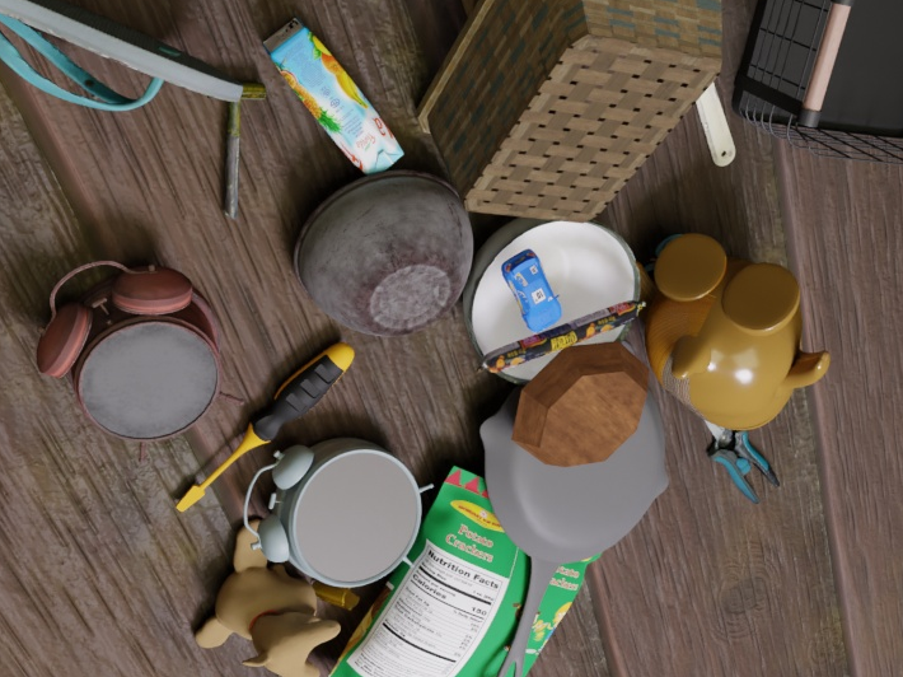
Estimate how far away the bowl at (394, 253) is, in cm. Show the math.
Endpoints: (293, 253), (474, 253)
Actual size ≈ 14.0 cm
Size in pixels = 474 - 293 = 181 px
Focal length ≈ 1170 px
Depth = focal length × actual size / size in pixels = 1170 × 14.0 / 181 = 90.5 cm
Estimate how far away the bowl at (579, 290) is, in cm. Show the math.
Endpoints: (476, 348), (620, 236)
Actual size ≈ 15.4 cm
Size in pixels = √((620 - 476)² + (348 - 236)²) = 182 px
Depth = focal length × actual size / size in pixels = 1170 × 15.4 / 182 = 99.0 cm
